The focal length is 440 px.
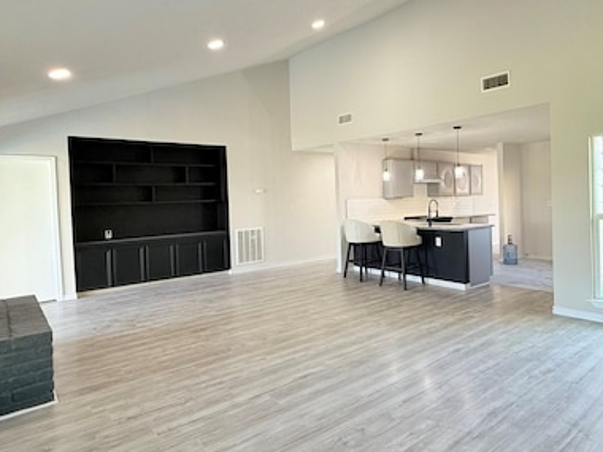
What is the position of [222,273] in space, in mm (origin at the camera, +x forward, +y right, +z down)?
(8520, -1333, 841)

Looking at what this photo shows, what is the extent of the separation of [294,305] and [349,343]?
67.4 inches

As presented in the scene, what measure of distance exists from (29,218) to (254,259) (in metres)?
3.58

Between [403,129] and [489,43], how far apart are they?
1704 millimetres

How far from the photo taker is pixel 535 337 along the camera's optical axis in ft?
12.9

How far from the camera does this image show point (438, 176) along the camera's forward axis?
8.63 m

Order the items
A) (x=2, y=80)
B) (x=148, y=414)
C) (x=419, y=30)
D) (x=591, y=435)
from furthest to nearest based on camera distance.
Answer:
1. (x=419, y=30)
2. (x=2, y=80)
3. (x=148, y=414)
4. (x=591, y=435)

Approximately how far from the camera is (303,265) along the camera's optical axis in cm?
914

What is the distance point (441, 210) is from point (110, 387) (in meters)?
7.33

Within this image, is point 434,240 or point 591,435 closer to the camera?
point 591,435

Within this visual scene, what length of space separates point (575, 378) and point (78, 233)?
6.96 metres

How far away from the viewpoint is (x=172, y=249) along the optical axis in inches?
317

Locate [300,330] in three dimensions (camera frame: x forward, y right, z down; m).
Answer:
(4.71, 0.04, 1.07)

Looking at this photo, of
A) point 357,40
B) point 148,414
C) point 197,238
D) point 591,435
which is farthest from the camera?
point 197,238

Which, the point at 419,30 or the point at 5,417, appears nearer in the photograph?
the point at 5,417

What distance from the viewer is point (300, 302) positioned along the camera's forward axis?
597cm

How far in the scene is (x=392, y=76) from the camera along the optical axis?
622 cm

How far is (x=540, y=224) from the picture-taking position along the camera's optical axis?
8391 millimetres

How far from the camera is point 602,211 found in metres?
4.13

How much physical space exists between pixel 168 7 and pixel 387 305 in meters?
3.99

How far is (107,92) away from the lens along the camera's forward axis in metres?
5.61

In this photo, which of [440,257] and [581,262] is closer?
[581,262]

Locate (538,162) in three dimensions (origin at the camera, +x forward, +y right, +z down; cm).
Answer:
(827, 485, -129)
